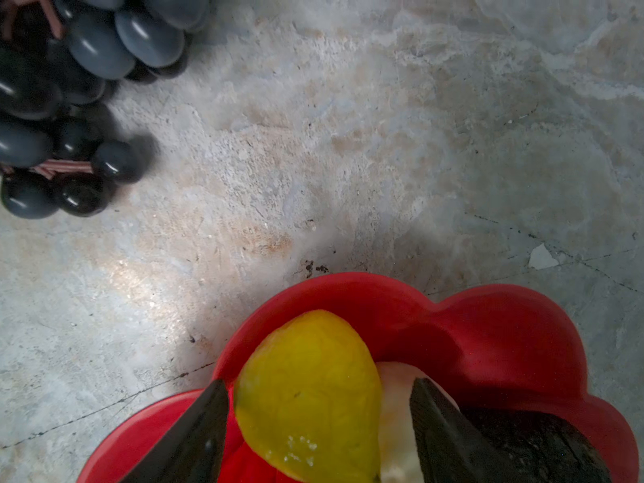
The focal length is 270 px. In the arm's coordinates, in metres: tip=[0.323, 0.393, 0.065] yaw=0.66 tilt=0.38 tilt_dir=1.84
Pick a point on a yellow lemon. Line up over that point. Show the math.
Yellow lemon: pixel (306, 401)
Spot straight below the gripper: (316, 394)
Gap right in the picture ≈ -0.005 m
Gap up in the picture ≈ 0.009 m (measured in the arm's xy plane; from this camera angle, the point appears below the landing spot)
Picture right, in the arm's axes = (cos(yaw), sin(yaw)) = (cos(0.66), sin(0.66)) = (0.790, 0.613)
Picture up, in the arm's axes = (-sin(yaw), cos(yaw)) = (-0.613, 0.790)
Move = gap right * picture right + gap up * picture up = -0.005 * (0.790, 0.613) + 0.009 * (-0.613, 0.790) = (-0.009, 0.004) m
Target = tip + move = (0.323, 0.393) + (-0.009, 0.004) = (0.314, 0.397) m
Length of the move = sqrt((-0.009)^2 + 0.004^2) = 0.010 m
Lined up before the move (within 0.02 m)? 0.010 < 0.02, so yes
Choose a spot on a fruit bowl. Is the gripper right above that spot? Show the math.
Fruit bowl: pixel (495, 342)
Spot straight below the gripper: (316, 394)
Gap right in the picture ≈ 0.088 m
Gap up in the picture ≈ 0.003 m
Picture right, in the arm's axes = (cos(yaw), sin(yaw)) = (cos(0.66), sin(0.66)) = (0.790, 0.613)
Picture up, in the arm's axes = (-sin(yaw), cos(yaw)) = (-0.613, 0.790)
Move = gap right * picture right + gap up * picture up = 0.088 * (0.790, 0.613) + 0.003 * (-0.613, 0.790) = (0.068, 0.056) m
Target = tip + move = (0.323, 0.393) + (0.068, 0.056) = (0.391, 0.449) m
Length of the move = sqrt(0.068^2 + 0.056^2) = 0.088 m
Lined up (within 0.02 m)? 0.088 >= 0.02, so no
